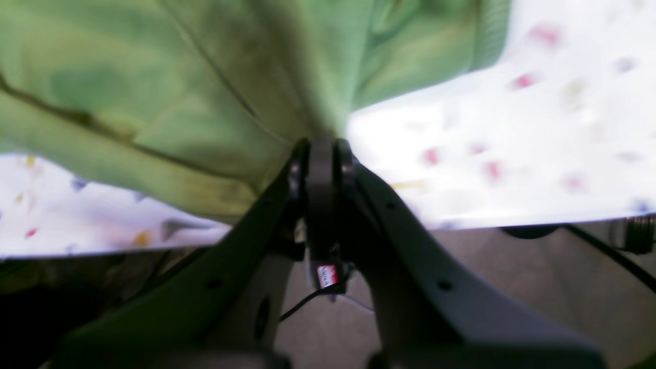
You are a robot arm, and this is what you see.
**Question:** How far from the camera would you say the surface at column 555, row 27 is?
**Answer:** 10.6 centimeters

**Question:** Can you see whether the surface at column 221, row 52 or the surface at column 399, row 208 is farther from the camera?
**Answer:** The surface at column 221, row 52

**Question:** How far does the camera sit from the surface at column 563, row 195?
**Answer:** 11.6 centimeters

